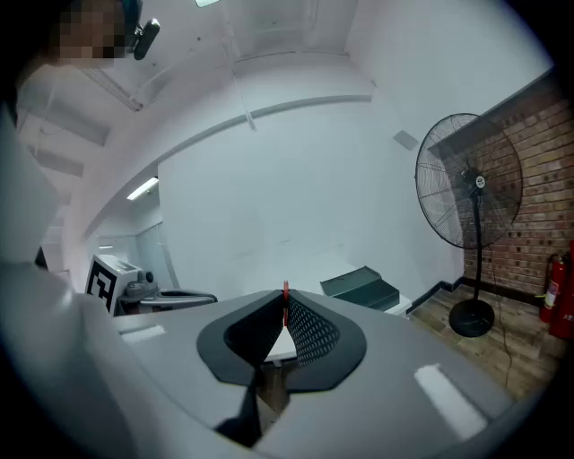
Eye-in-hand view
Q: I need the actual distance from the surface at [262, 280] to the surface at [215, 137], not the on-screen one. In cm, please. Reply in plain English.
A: The distance is about 128.7 centimetres.
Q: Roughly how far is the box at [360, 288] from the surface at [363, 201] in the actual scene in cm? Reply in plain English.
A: Roughly 71.1 centimetres in a straight line.
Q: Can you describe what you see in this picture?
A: A wide-angle view past a dark gripper shows a white-walled room with a green box, a black standing fan, a brick wall section and red fire extinguishers.
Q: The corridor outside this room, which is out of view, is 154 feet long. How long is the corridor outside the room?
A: 154 feet
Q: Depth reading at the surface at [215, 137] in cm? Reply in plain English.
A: It's about 101.2 centimetres away.
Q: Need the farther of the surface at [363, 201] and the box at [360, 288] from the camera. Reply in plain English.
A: The farther one is the surface at [363, 201].
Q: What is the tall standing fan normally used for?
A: It is used to move air and keep people cool.
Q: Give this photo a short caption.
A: Gripper view of a white-walled room
